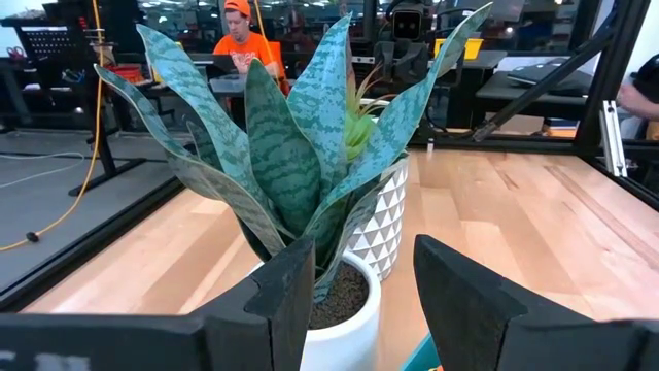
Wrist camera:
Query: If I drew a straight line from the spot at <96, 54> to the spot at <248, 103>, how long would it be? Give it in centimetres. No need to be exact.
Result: 260 centimetres
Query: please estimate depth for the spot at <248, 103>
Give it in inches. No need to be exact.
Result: 6 inches
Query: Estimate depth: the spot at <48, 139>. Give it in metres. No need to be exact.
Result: 3.80 metres
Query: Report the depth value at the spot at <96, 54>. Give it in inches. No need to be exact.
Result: 84 inches
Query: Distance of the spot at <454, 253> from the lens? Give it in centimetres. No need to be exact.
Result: 9 centimetres
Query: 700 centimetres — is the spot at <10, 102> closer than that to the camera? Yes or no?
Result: yes
